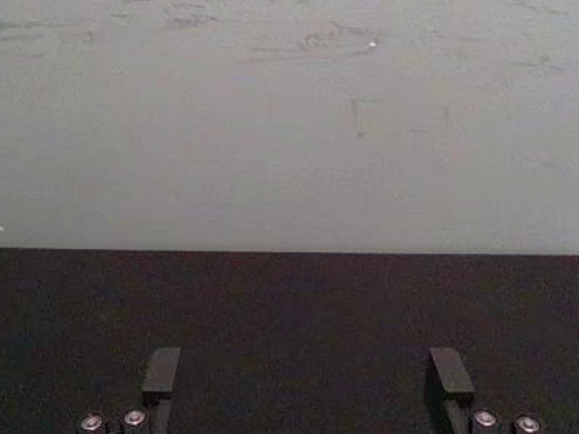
From the viewpoint of this photo, the spot at pixel (368, 259) is 43.3 centimeters away.
The spot at pixel (379, 282) is at a depth of 41.1 centimeters.
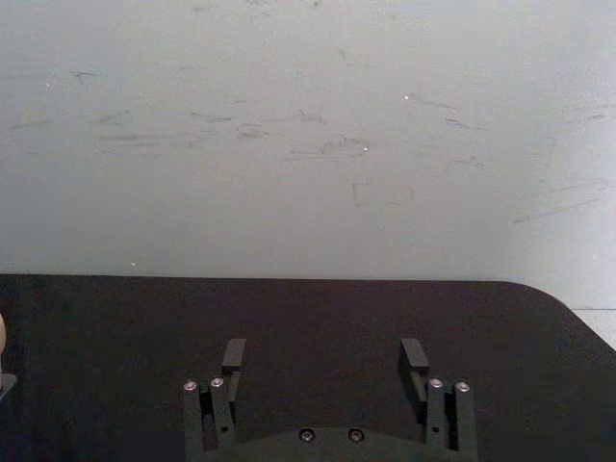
From the viewpoint of this photo, the spot at pixel (267, 298) is 40.0 centimeters away.
The spot at pixel (288, 363) is at a depth of 32.4 centimeters.
